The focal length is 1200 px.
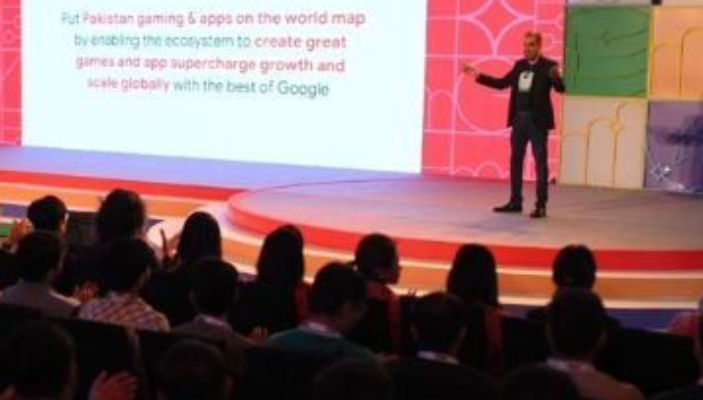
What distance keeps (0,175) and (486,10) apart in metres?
4.68

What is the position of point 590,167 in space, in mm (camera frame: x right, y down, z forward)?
(2052, -280, 10483)

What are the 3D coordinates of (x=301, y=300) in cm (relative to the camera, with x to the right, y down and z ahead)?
(-19, 38, 456)

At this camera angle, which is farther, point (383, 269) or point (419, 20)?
point (419, 20)

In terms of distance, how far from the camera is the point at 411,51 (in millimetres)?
11118

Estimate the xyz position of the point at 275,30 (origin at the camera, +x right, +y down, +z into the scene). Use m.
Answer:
(-0.74, -1.66, 11.75)

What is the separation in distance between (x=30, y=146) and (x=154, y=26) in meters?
2.23

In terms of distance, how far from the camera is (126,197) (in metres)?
5.01

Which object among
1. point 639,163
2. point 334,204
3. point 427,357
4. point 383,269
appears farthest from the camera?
point 639,163

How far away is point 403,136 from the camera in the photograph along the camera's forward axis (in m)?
11.2

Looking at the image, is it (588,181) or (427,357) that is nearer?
(427,357)

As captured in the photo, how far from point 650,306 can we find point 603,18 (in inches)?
163

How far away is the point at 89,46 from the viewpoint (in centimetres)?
1312

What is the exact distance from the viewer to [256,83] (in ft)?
39.2

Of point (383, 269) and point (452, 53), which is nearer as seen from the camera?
point (383, 269)

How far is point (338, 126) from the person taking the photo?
11496 millimetres

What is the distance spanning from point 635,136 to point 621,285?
358 cm

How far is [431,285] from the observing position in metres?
7.09

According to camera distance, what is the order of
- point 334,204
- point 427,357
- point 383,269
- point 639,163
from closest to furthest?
point 427,357 → point 383,269 → point 334,204 → point 639,163

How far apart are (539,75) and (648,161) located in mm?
2506

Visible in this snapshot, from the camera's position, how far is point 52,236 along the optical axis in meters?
4.24

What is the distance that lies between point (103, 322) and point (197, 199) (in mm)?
6451

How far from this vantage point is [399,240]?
7218 millimetres
